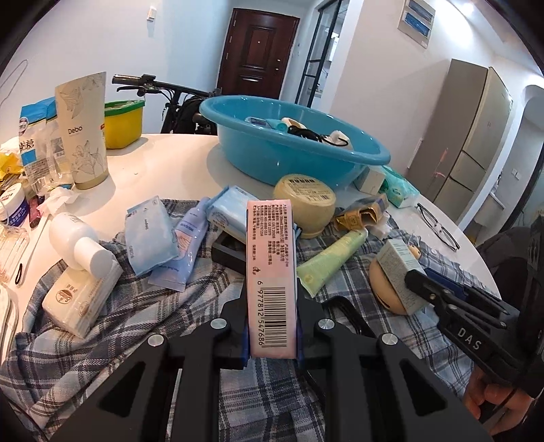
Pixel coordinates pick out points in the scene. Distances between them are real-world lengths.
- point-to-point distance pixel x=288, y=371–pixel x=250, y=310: 0.085 metres
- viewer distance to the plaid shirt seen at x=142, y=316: 0.122 metres
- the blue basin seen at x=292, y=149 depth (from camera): 0.228 metres
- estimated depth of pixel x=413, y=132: 1.370 metres
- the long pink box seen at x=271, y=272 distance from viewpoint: 0.087 metres
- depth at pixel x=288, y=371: 0.127 metres
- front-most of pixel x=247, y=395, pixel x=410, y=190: pixel x=247, y=395
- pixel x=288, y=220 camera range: 0.092 metres
